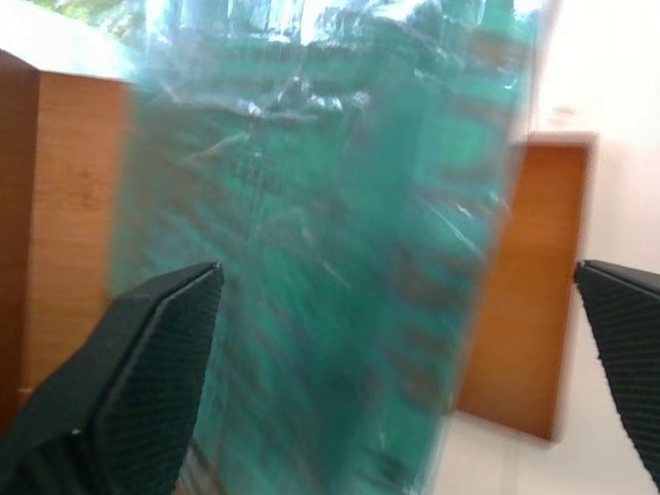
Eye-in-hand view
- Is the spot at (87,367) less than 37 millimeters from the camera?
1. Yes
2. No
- 2. No
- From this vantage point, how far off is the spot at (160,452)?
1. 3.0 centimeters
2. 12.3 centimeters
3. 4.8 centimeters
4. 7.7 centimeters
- 4. 7.7 centimeters
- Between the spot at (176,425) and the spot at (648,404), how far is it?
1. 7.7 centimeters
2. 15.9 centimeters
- 1. 7.7 centimeters
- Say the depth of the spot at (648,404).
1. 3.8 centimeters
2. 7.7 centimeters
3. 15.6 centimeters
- 2. 7.7 centimeters
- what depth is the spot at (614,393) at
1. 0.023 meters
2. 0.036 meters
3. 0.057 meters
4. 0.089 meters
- 4. 0.089 meters
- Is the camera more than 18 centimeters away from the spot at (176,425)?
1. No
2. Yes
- 1. No
